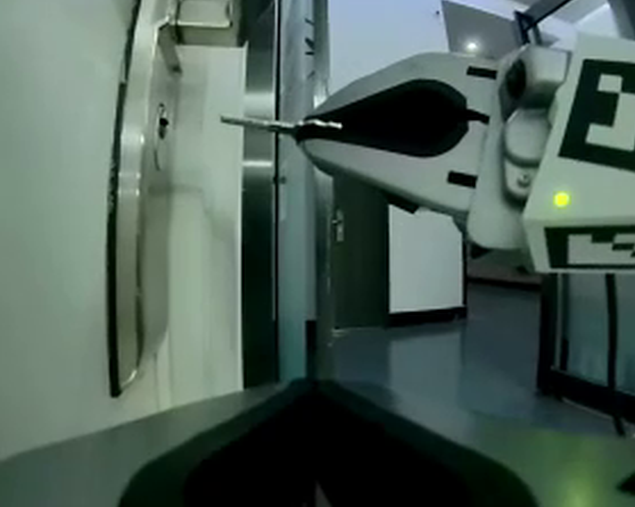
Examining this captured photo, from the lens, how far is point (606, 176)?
0.097 meters

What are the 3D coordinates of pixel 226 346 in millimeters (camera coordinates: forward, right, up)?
(283, -76, -79)

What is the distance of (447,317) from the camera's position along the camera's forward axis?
357.4cm

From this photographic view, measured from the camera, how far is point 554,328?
1685 millimetres

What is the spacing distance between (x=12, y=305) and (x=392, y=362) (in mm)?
2576

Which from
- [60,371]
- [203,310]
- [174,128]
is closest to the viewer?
[60,371]

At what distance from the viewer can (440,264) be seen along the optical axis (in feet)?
11.647

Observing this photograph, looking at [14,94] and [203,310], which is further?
[203,310]

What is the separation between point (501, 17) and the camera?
3.754m

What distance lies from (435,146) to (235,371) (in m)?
0.257

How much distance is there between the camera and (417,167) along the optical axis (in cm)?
16.4

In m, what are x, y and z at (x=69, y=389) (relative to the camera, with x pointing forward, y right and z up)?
(0.098, -0.081, -0.048)

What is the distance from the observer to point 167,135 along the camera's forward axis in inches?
7.17

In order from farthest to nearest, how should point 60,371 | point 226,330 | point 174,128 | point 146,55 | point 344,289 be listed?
point 344,289 → point 226,330 → point 174,128 → point 146,55 → point 60,371

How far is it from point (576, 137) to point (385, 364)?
249.8 cm

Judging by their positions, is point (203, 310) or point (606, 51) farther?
point (203, 310)

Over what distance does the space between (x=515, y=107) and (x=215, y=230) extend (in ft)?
0.706

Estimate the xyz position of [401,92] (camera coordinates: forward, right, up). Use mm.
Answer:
(176, 48, 90)

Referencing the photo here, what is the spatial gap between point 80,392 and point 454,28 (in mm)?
4888

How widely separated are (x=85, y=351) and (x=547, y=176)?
0.590 ft

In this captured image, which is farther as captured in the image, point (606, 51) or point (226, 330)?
point (226, 330)

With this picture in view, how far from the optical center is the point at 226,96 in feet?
0.894

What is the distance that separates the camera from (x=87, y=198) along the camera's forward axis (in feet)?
0.370
